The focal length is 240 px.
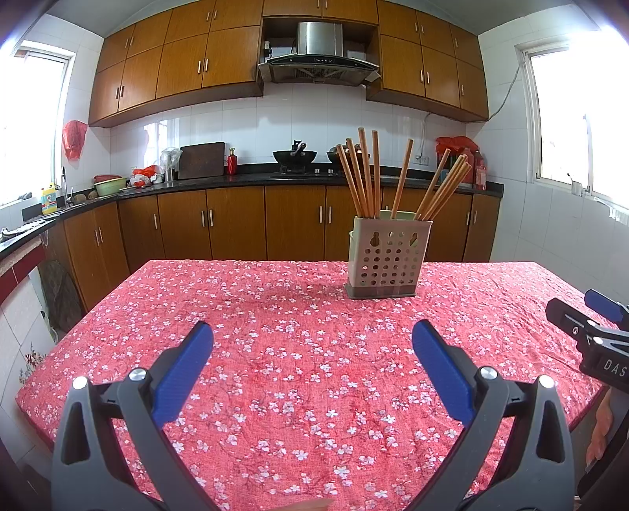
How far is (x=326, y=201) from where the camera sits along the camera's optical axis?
150.1 centimetres

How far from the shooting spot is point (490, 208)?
63.78 inches

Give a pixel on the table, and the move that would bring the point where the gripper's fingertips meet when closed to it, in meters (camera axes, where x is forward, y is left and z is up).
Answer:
(275, 354), offset (0.151, 0.047, -0.087)

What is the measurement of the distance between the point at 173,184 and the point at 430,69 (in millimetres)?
2218

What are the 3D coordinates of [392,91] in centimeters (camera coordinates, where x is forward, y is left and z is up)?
(146.2, -60.3, 126.1)

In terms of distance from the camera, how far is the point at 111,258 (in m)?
1.27

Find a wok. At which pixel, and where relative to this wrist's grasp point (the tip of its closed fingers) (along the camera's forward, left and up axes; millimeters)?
(296, 159), offset (1429, 119, 698)

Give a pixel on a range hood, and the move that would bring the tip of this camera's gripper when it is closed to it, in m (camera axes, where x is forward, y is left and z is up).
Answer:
(319,59), offset (1.116, -0.043, 1.384)

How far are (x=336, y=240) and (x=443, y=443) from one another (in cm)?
148.2

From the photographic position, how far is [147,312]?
333mm

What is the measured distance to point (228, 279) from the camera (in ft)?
1.52

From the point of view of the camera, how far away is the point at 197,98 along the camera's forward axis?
58.17 inches

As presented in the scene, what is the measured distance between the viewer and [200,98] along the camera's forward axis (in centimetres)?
149.0

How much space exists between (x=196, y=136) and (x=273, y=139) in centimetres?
69.7

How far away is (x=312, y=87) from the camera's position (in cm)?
169.6

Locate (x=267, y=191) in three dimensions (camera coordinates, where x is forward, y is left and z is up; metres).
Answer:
(1.438, 0.282, 0.404)

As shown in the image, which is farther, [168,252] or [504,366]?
[168,252]

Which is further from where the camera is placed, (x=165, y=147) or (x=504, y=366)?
(x=165, y=147)

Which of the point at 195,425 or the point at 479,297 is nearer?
the point at 195,425

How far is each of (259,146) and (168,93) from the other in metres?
0.91

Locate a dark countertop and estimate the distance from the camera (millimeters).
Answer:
[252,181], 1409 millimeters

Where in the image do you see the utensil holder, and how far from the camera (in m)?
(387, 254), 0.384 m
